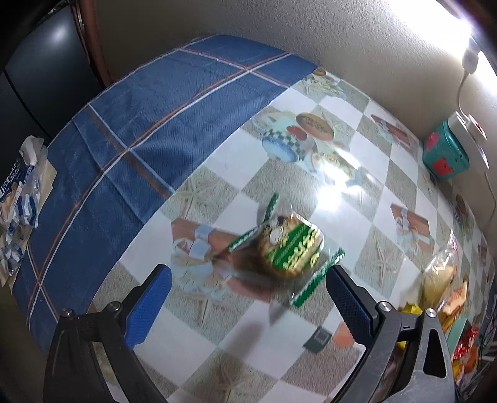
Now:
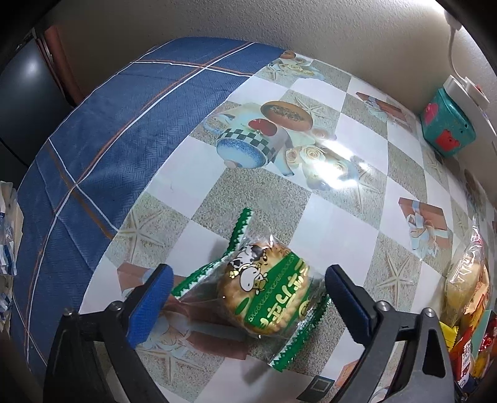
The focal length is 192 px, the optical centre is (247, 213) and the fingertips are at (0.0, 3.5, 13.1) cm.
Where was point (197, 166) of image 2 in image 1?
[247, 153]
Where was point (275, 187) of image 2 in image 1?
[303, 178]
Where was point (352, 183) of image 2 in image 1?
[356, 185]
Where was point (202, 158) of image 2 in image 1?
[250, 147]
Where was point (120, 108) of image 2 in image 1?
[172, 90]
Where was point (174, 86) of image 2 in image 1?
[223, 81]
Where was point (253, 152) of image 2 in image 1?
[289, 151]
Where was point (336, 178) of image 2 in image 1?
[346, 181]
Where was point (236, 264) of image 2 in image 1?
[268, 226]
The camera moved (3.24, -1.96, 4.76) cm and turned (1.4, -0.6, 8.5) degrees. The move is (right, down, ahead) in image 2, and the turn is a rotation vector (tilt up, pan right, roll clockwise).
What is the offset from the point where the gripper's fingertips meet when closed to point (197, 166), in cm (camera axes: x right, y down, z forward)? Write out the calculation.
In image 1: (247, 153)
Lens distortion: small
Without the rotation = (247, 153) rotated by (-1.4, 0.6, -8.5) degrees = (241, 159)
Shift in x = 241 - 197 = 44 px
Pixels from centre = 241 - 247 = -6 px
Depth = (focal length * move right - pixels from centre * move ahead) / shift = (192 * 3.24 - (-6) * 4.76) / 44 = (622.08 - (-28.56)) / 44 = 650.64 / 44 = 14.8 cm
Right of the camera: about -4.0 cm
Down from the camera: about -3.8 cm
Offset = (right, down, depth) - fingertips = (-4.0, -3.8, 14.8) - (0.0, 3.5, 13.1) = (-4.0, -7.3, 1.7) cm
Between the fingers? no
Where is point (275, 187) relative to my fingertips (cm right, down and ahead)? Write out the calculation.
In image 1: (303, 178)
Lens distortion: too large to triangulate
Estimated depth: about 14.1 cm
Right of the camera = (x - centre x) * depth / focal length = (275 - 247) * 14.1 / 192 = 2.1 cm
Down from the camera = (y - centre y) * depth / focal length = (187 - 213) * 14.1 / 192 = -1.9 cm
Offset = (right, down, depth) - fingertips = (2.1, -1.9, 14.1) - (0.0, 3.5, 13.1) = (2.1, -5.4, 1.0) cm
Between the fingers? no
